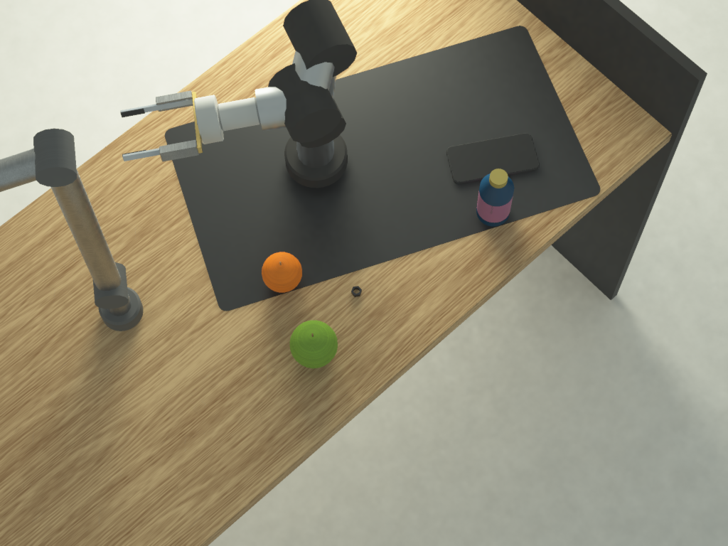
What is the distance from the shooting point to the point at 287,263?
2.228 meters

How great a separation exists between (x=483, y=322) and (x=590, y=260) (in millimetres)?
278

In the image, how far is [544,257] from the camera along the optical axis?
3.118 metres

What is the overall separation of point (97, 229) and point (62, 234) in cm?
39.0

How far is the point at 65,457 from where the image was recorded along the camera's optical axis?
216.3 cm

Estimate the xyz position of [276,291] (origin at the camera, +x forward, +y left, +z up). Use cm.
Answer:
(224.6, 14.7, -3.0)

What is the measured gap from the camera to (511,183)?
2.243 metres

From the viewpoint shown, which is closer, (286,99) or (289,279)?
(286,99)

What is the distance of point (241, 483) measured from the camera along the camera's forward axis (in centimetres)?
214.2

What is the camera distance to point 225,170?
2.370 m

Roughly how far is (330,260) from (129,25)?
136.1 centimetres

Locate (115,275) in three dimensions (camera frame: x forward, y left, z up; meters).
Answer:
(2.102, 0.389, -0.004)

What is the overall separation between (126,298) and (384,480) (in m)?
0.966

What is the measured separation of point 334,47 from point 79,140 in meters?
1.422

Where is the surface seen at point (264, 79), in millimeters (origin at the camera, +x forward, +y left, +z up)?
(2446, 181, 353)

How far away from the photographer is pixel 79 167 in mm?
2377

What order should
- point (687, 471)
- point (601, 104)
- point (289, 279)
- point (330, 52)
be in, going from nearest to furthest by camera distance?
point (330, 52) < point (289, 279) < point (601, 104) < point (687, 471)

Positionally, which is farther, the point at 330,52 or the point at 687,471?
the point at 687,471

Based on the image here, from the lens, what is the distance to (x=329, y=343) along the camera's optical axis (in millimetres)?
2169

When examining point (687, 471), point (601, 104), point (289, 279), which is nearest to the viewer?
point (289, 279)

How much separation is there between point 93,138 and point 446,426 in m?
1.112

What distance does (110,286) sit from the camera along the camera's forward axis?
211.5cm
